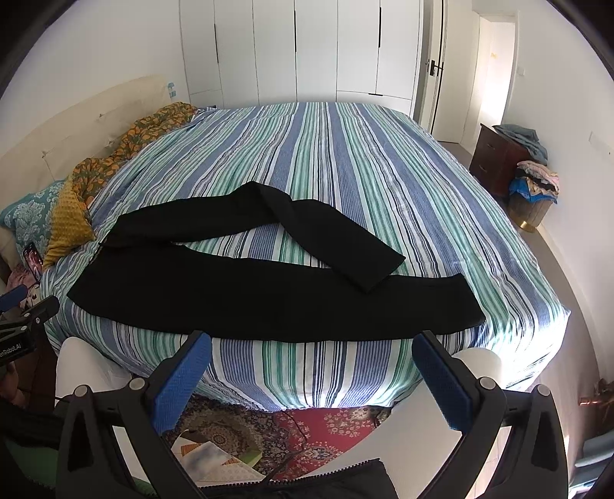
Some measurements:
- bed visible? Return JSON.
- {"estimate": true}
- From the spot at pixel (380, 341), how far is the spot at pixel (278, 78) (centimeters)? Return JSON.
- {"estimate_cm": 246.0}
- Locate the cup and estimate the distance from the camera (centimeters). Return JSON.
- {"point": null, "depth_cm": null}
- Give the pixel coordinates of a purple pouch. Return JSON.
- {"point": null}
